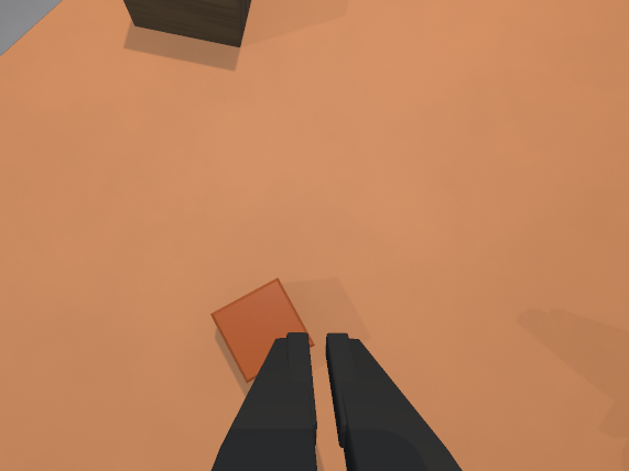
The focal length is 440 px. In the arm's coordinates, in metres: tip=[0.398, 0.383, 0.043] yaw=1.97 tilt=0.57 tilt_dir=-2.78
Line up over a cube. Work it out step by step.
Cube: at (257, 326)
Spot straight below the gripper: (296, 334)
Offset right in the image ≈ -0.018 m
Offset up in the image ≈ 0.003 m
Image right, in the arm's axes = (cos(yaw), sin(yaw)) = (cos(1.97), sin(1.97)) = (-0.389, 0.921)
Image up, in the arm's axes = (-sin(yaw), cos(yaw)) = (-0.921, -0.389)
Move = offset right × image right + offset up × image up = -0.018 × (-0.389, 0.921) + 0.003 × (-0.921, -0.389) = (0.004, -0.018) m
Target = tip + move = (0.398, 0.383) + (0.004, -0.018) = (0.402, 0.365) m
Length of the move = √(0.004² + (-0.018)²) = 0.018 m
Lined up to begin with (within 0.02 m)? 0.018 < 0.02, so yes
